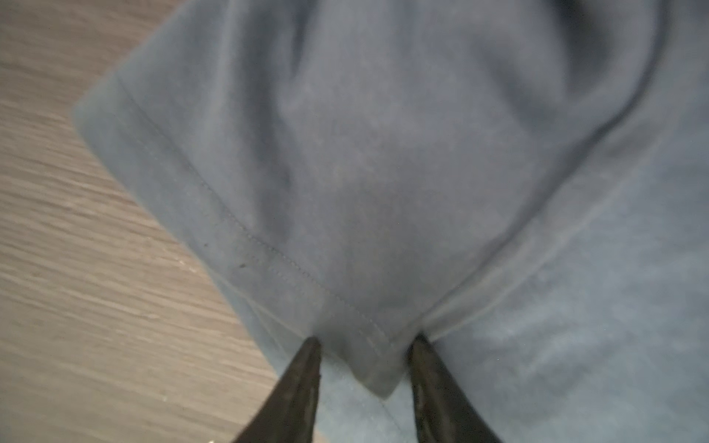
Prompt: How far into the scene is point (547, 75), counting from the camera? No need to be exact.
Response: 0.07 meters from the camera.

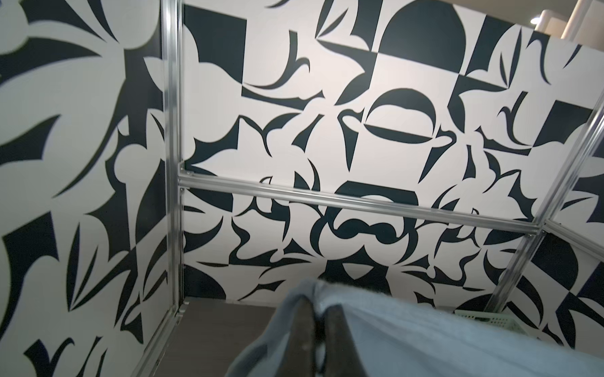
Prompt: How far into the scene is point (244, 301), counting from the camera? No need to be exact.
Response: 0.83 meters from the camera.

